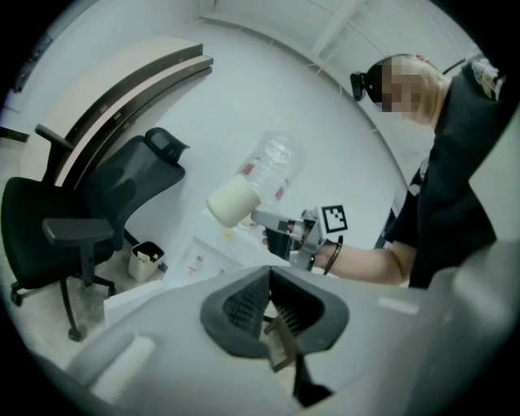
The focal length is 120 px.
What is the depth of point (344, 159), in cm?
115.4
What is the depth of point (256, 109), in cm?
93.3
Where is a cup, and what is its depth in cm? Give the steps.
Location: (231, 201)
Opposite edges: (215, 217), (251, 186)
Apparent size = √((251 − 215)² + (217 − 186)²) = 48 px
True size ≈ 8.7 cm
Distance = focal length × true size / apparent size = 120 × 8.7 / 48 = 21.8 cm
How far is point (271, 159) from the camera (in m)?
0.546
